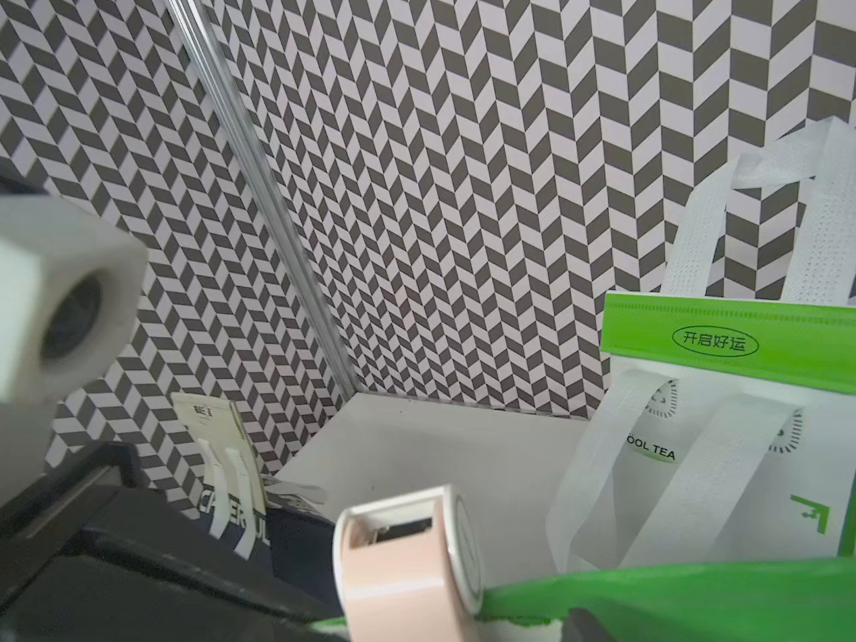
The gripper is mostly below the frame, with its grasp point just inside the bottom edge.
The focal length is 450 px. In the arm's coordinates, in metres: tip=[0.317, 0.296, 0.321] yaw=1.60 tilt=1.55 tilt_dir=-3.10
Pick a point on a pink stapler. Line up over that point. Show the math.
Pink stapler: at (410, 607)
Going straight down, the gripper lands at: (395, 638)
Offset right in the image ~ 0.006 m
Offset up in the image ~ 0.000 m
Image right, in the arm's axes = (cos(yaw), sin(yaw)) = (cos(1.60), sin(1.60)) = (-0.029, 1.000)
Image up, in the arm's axes = (-sin(yaw), cos(yaw)) = (-1.000, -0.029)
Move = offset right * image right + offset up * image up = 0.006 * (-0.029, 1.000) + 0.000 * (-1.000, -0.029) = (0.000, 0.006) m
Target = tip + move = (0.317, 0.296) + (0.000, 0.006) = (0.317, 0.302) m
Length of the move = sqrt(0.000**2 + 0.006**2) = 0.006 m
Already lined up (within 0.02 m)? 0.006 < 0.02, so yes
